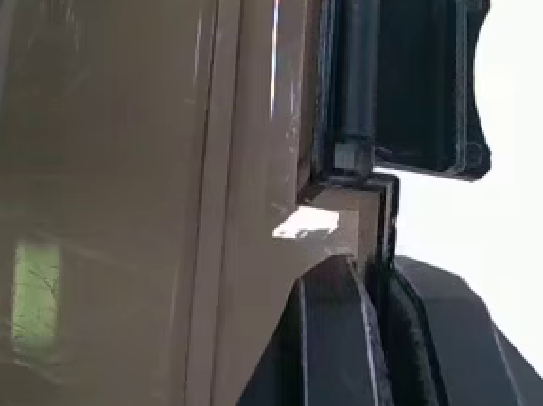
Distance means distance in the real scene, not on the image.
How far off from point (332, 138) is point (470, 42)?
0.029 m

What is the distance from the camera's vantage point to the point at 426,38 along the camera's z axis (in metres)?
0.112

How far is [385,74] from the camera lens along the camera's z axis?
0.108 metres

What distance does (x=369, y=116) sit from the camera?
0.102 meters

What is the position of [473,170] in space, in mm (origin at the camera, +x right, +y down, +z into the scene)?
(28, -4, 105)

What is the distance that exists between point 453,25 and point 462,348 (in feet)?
0.190

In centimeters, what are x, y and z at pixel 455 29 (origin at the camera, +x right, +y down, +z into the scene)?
(2.7, -2.5, 11.1)

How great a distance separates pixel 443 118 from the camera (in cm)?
10.8

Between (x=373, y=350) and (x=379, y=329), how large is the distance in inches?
0.49

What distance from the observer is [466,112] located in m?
0.108

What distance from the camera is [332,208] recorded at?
108mm

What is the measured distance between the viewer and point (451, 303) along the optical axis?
0.080 meters

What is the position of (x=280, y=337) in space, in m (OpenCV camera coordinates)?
(0.001, 0.015, 0.080)

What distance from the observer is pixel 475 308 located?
0.260 feet

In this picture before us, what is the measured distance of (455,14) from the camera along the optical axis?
0.112m
